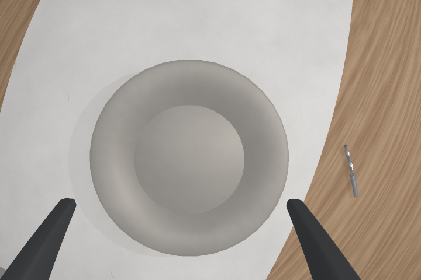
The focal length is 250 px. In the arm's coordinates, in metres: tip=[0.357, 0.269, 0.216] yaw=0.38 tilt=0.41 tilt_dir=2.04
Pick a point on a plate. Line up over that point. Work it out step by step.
Plate: pixel (189, 158)
Going straight down, the gripper lands at: (187, 156)
Gap right in the picture: about 0.002 m
Gap up in the picture: about -0.001 m
Picture right, in the arm's axes = (cos(yaw), sin(yaw)) = (cos(0.38), sin(0.38)) = (0.929, 0.371)
Picture up, in the arm's axes = (-sin(yaw), cos(yaw)) = (-0.371, 0.929)
Move = gap right * picture right + gap up * picture up = 0.002 * (0.929, 0.371) + (-0.001) * (-0.371, 0.929) = (0.002, 0.000) m
Target = tip + move = (0.357, 0.269) + (0.002, 0.000) = (0.359, 0.269) m
Distance to move = sqrt(0.002^2 + 0.000^2) = 0.002 m
Lined up to begin with (within 0.02 m)? 0.002 < 0.02, so yes
